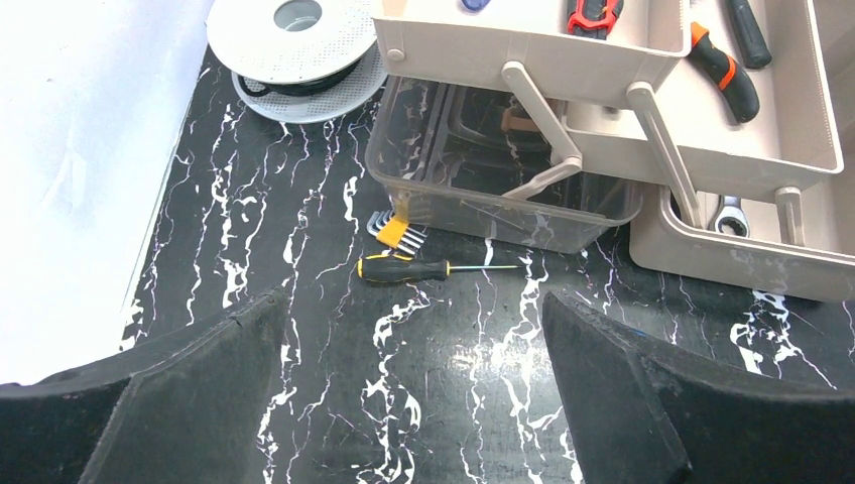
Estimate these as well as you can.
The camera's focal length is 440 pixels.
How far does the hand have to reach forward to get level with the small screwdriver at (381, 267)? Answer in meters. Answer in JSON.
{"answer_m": 0.159}
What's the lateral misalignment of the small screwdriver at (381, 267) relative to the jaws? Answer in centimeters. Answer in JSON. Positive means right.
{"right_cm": -3.2}
